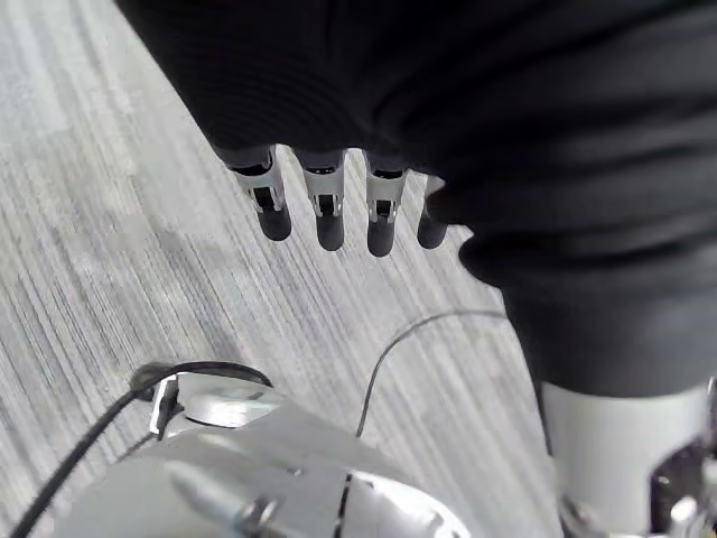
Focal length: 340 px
The depth of point (193, 57) is 66 mm.
The depth of point (345, 92) is 65 mm.
The depth of point (356, 220) is 651 mm.
The depth of point (372, 411) is 629 mm.
The depth of point (282, 381) is 592 mm.
